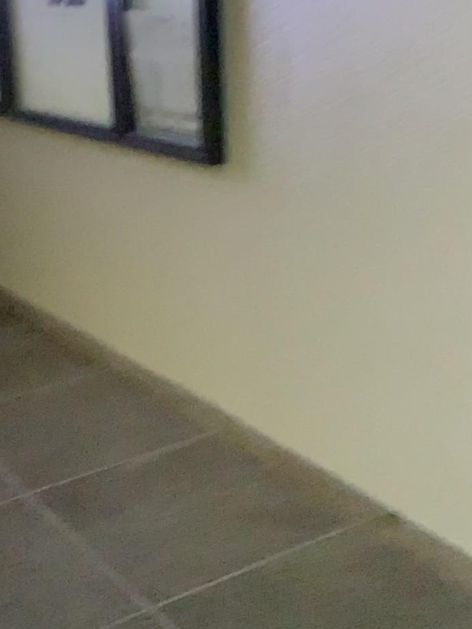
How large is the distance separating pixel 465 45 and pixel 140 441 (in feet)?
5.44

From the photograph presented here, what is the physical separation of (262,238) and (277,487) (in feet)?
2.28

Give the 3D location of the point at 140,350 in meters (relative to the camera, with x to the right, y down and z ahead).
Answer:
(-0.34, 0.13, 3.82)

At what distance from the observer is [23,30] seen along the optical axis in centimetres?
408

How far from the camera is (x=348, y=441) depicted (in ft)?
9.63

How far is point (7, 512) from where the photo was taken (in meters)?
2.97

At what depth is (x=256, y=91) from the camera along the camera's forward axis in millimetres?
2951

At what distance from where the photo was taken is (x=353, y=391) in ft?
9.43

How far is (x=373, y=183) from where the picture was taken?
103 inches

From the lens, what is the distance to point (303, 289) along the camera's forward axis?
9.74 feet

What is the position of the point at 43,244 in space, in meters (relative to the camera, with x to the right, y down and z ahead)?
(-0.78, -0.28, 4.32)

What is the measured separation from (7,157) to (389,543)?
247 centimetres

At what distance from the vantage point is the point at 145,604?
255 cm

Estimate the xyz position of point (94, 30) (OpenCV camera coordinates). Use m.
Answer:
(-0.49, -0.97, 3.62)

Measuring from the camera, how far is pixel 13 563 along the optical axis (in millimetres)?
2728
